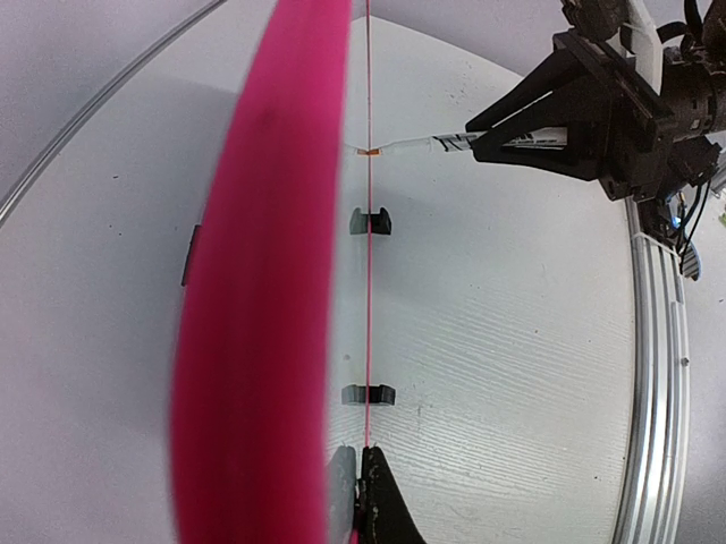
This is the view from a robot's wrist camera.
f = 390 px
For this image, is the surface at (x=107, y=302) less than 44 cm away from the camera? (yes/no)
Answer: yes
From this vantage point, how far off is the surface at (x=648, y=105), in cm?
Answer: 14.0
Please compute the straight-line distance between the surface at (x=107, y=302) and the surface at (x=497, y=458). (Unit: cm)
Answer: 36.0
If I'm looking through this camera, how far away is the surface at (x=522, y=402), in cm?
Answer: 31.1
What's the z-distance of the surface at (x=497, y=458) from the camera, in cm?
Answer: 28.5
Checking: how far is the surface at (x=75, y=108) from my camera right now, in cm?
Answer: 36.8
